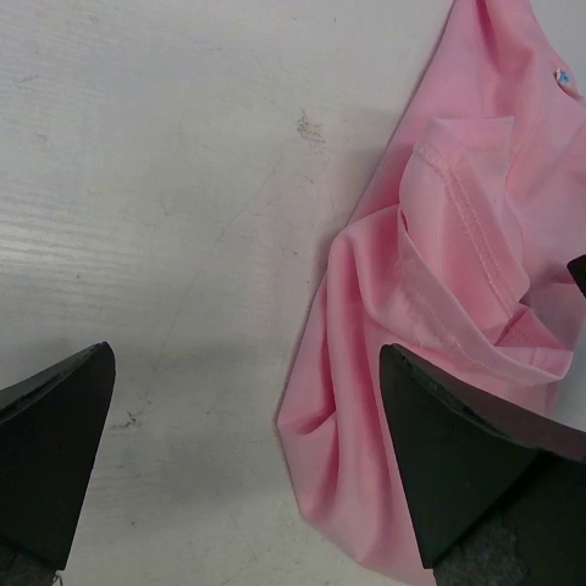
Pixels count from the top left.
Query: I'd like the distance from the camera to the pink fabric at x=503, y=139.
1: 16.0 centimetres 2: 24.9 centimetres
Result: 2
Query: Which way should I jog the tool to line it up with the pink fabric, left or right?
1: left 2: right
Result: 2
